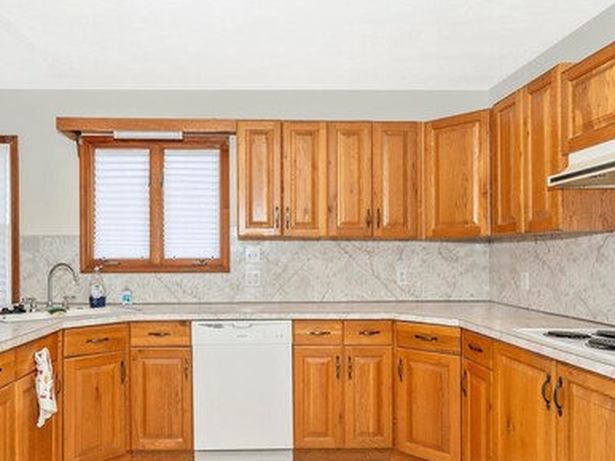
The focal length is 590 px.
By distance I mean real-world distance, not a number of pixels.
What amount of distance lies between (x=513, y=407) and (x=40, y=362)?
219 centimetres

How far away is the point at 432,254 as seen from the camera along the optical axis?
167 inches

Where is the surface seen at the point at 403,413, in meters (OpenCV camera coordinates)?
(0.58, 1.10, 3.43)

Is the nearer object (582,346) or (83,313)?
(582,346)

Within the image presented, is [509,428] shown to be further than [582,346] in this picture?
Yes

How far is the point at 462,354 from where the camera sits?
311cm

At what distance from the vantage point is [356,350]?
3.53 meters

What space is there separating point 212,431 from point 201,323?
665mm

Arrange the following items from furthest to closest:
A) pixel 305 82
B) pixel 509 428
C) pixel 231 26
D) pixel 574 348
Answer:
pixel 305 82 > pixel 231 26 > pixel 509 428 > pixel 574 348

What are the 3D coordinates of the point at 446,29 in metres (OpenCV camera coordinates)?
(0.72, -1.03, 3.15)

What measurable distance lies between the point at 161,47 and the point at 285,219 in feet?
4.15

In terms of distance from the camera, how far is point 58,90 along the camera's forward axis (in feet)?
13.6

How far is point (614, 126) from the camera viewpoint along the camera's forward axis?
231 cm

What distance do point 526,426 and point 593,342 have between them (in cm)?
49

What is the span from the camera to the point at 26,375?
8.66 feet

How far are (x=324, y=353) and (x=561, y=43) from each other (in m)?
2.21

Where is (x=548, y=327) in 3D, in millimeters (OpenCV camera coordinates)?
(1138, 461, 2725)

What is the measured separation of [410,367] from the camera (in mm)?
3409

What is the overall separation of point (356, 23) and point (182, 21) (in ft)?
2.83

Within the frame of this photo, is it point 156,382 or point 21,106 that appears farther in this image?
point 21,106

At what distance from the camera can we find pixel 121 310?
11.9ft

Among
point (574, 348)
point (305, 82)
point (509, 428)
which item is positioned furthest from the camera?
point (305, 82)

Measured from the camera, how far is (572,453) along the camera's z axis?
2.02m
